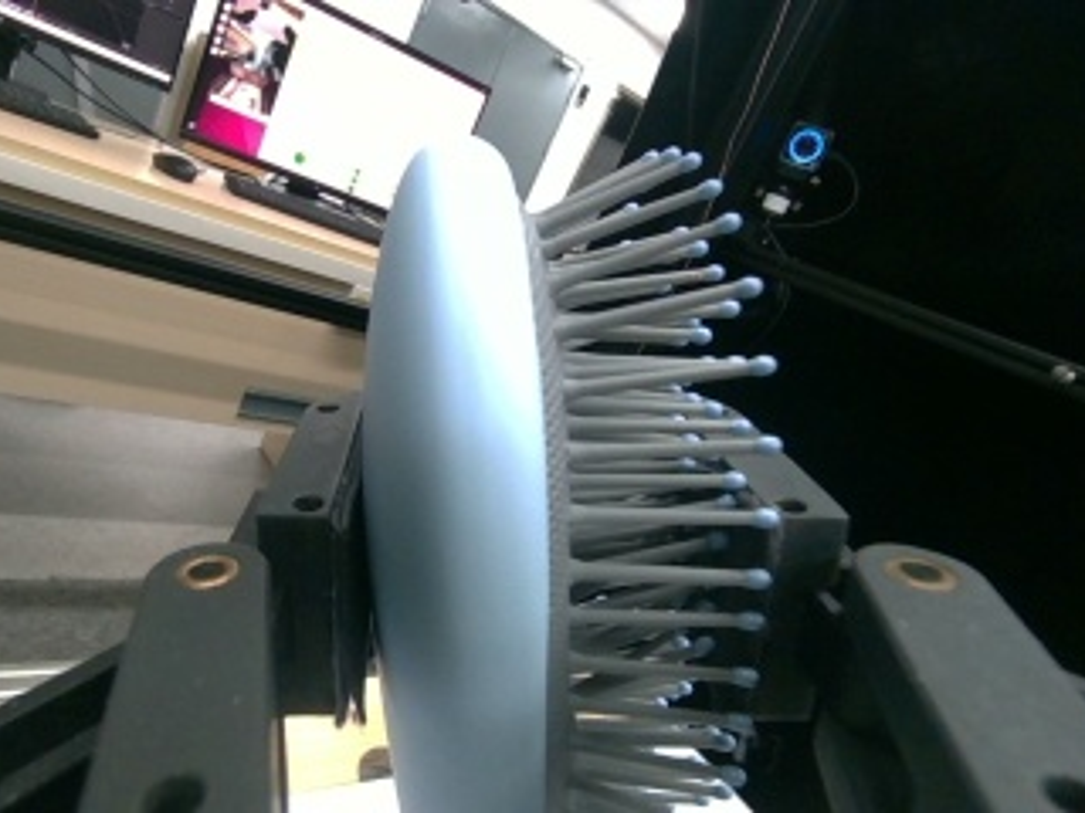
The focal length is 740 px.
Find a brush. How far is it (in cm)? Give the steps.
Location: (588, 665)
Opposite edges: (364, 475), (740, 475)
Span in the image = 740 − 364 = 376 px
Physical span ≈ 4.4 cm
Distance from the camera = focal length × physical span / span in the image = 740 × 4.4 / 376 = 8.7 cm
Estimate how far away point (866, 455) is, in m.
1.218
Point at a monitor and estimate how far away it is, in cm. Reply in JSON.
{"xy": [320, 103], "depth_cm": 157.7}
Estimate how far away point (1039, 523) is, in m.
1.003
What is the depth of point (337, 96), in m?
1.587
